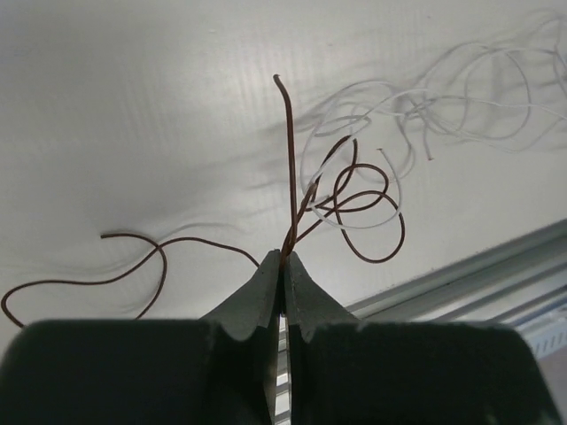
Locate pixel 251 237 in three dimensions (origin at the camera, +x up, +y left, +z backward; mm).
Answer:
(-10, 15, -216)

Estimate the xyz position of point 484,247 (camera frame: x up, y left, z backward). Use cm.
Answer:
(-2.2, -17.7, -28.4)

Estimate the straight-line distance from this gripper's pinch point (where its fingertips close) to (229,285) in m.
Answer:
0.083

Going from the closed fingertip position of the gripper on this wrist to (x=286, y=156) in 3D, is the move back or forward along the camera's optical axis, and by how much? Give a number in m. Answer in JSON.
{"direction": "forward", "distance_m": 0.055}

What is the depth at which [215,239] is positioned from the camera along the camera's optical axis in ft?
0.688

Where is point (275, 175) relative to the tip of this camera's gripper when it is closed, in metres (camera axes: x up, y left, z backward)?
(0.044, -0.002, -0.057)

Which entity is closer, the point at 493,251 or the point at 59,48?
the point at 59,48

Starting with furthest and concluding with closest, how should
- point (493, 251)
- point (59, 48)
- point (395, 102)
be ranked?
point (493, 251)
point (395, 102)
point (59, 48)

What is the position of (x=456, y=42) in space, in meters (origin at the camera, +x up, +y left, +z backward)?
(0.111, -0.114, -0.210)

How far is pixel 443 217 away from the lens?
25.8 centimetres

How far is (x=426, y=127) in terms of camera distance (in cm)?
22.5

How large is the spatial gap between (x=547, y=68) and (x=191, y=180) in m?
0.258

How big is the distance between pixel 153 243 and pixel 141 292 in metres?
0.033

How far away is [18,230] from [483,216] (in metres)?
0.312

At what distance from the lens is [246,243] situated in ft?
0.712

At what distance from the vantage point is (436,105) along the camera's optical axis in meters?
0.221

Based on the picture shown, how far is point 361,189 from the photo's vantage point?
0.745ft

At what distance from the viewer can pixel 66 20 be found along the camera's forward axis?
0.152m

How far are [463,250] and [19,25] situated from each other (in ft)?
1.027

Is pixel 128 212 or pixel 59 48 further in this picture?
pixel 128 212

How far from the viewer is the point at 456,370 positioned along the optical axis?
0.096 ft

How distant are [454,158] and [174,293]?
0.212 metres

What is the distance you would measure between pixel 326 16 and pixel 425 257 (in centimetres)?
18.6

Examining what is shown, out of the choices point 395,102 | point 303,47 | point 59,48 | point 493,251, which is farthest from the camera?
point 493,251

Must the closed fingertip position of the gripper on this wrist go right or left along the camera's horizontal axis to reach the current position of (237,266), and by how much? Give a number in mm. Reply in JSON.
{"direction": "left", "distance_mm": 22}

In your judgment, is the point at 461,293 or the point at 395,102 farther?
the point at 461,293

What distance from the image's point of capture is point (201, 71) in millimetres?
175
